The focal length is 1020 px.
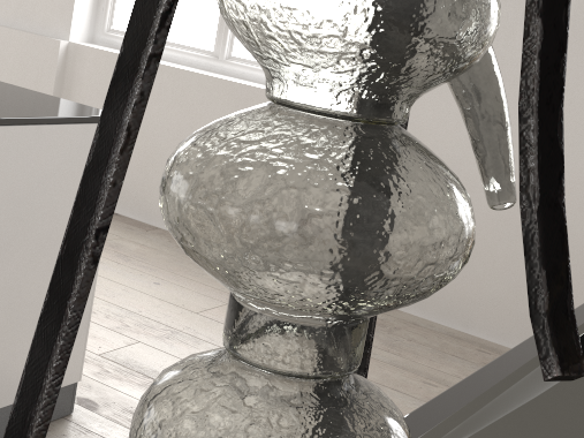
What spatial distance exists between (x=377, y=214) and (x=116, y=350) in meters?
3.34

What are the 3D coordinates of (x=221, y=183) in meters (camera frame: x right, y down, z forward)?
(-0.02, -0.01, 0.30)

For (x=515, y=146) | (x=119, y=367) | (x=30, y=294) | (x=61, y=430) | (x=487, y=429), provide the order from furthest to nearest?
(x=515, y=146)
(x=119, y=367)
(x=61, y=430)
(x=30, y=294)
(x=487, y=429)

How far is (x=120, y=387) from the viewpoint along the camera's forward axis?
3258mm

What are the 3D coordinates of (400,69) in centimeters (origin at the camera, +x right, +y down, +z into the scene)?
(3, -4, 30)

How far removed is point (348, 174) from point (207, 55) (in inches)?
198

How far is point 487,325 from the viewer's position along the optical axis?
4420 millimetres

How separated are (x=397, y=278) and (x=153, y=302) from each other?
3.86 meters

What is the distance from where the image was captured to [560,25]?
0.95 ft

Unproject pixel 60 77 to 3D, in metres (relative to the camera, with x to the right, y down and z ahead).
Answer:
(-1.26, -0.77, 5.54)

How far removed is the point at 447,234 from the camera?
0.31 m

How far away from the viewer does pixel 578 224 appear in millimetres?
4169

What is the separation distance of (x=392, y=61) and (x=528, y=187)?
2.1 inches

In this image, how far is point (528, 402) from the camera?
1.23m

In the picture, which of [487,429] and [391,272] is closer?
[391,272]

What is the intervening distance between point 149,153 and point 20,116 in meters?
2.78

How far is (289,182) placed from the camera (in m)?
0.30

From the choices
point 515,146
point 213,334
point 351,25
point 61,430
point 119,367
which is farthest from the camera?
point 515,146

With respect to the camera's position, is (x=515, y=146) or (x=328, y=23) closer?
(x=328, y=23)

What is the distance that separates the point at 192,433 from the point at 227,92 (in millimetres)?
4740

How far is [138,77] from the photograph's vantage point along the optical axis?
0.29 meters

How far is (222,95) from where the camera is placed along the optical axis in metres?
5.02

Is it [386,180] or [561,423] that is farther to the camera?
[561,423]
